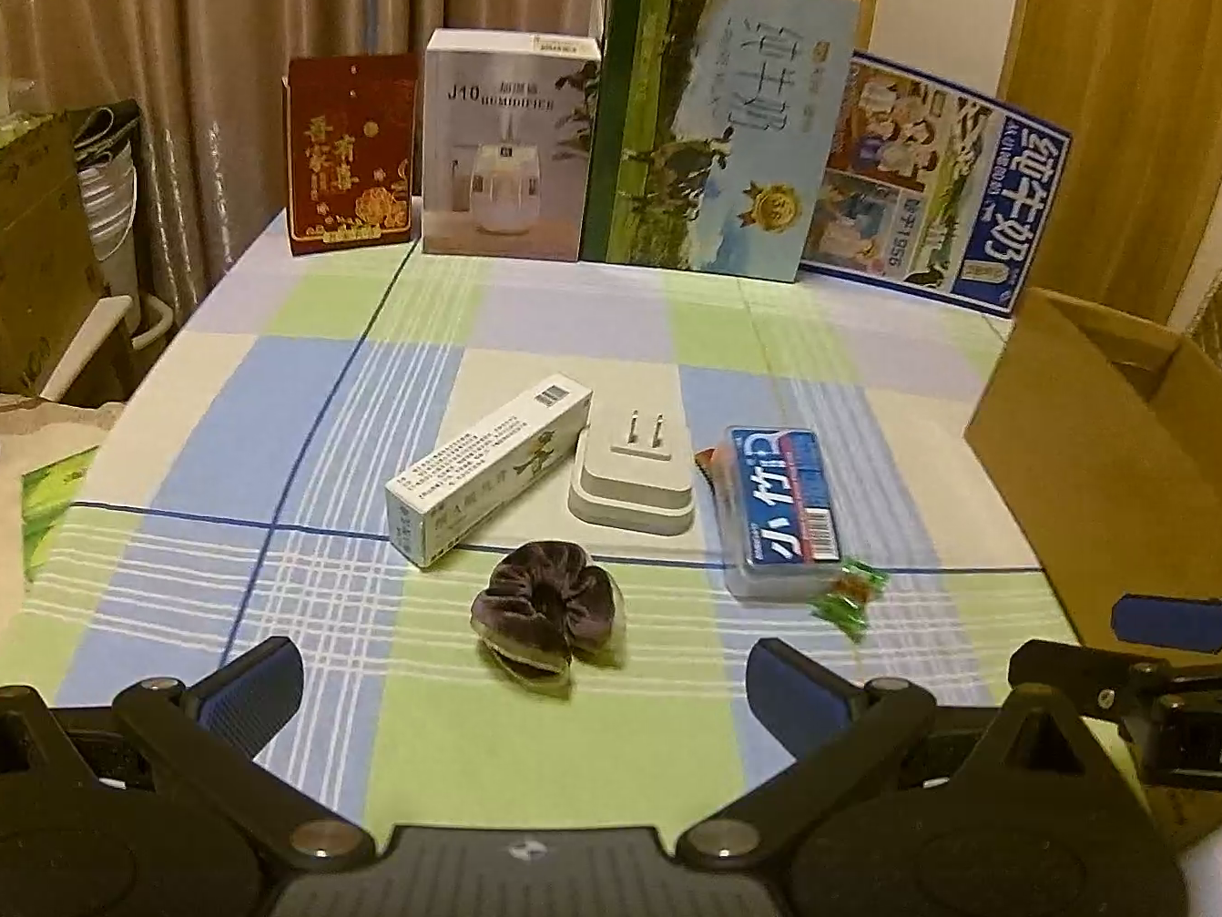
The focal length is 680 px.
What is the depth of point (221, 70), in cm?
114.5
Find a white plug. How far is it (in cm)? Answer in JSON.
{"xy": [632, 462], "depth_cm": 33.2}
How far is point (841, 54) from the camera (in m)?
0.42
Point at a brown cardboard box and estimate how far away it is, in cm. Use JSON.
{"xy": [30, 264], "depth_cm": 83.8}
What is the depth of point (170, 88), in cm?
112.5
